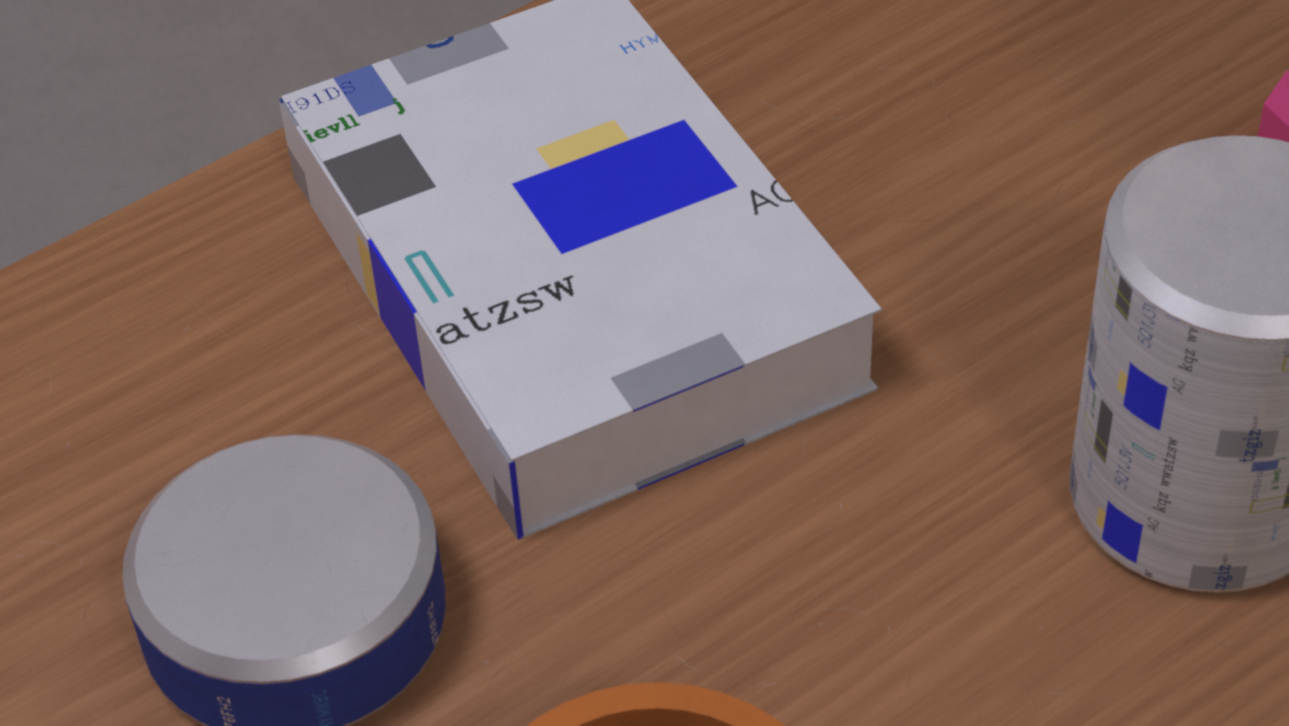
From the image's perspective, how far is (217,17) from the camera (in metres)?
2.199

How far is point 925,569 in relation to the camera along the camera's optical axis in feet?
2.271

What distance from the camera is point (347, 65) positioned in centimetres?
214.8

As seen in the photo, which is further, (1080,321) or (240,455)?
(1080,321)

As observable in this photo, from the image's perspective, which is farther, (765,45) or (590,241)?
(765,45)

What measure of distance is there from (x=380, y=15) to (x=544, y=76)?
4.713ft

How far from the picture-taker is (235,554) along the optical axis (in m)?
0.660

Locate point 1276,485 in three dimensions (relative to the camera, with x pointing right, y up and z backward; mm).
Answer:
(166, -32, -646)

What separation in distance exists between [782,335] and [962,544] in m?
0.079

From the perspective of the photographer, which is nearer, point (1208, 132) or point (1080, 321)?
point (1080, 321)

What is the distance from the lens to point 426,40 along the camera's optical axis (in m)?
2.167

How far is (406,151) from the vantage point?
76.7cm

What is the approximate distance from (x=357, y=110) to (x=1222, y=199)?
0.285 metres

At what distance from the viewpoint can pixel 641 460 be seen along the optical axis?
27.97 inches

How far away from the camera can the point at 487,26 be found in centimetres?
80.7

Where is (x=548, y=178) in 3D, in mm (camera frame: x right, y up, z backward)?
(-30, 57, -756)

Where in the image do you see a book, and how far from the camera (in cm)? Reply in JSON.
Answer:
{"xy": [577, 255], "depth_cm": 73.3}

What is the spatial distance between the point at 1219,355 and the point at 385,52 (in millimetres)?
1615
